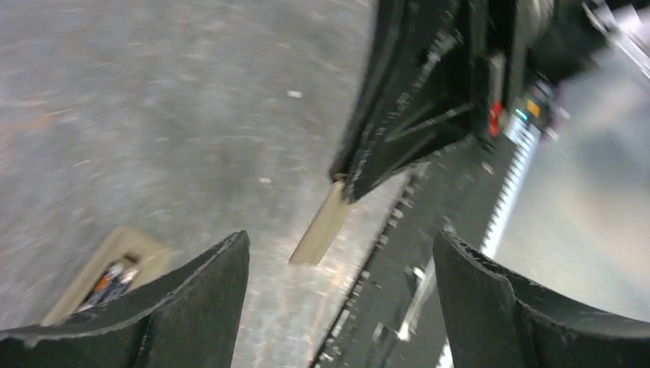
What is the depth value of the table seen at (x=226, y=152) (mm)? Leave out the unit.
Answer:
375
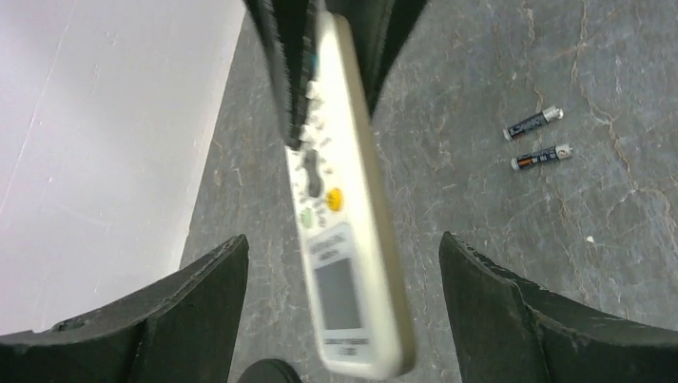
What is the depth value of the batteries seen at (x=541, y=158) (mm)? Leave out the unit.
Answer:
298
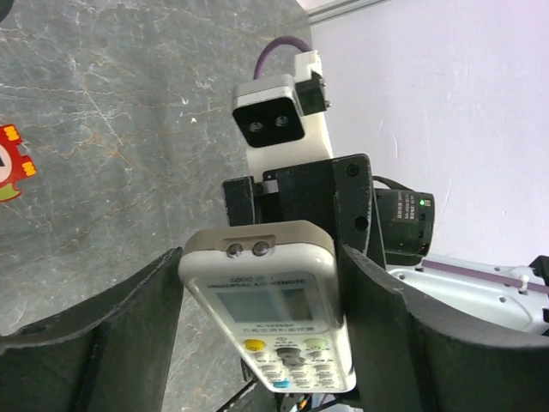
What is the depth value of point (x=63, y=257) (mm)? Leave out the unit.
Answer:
283
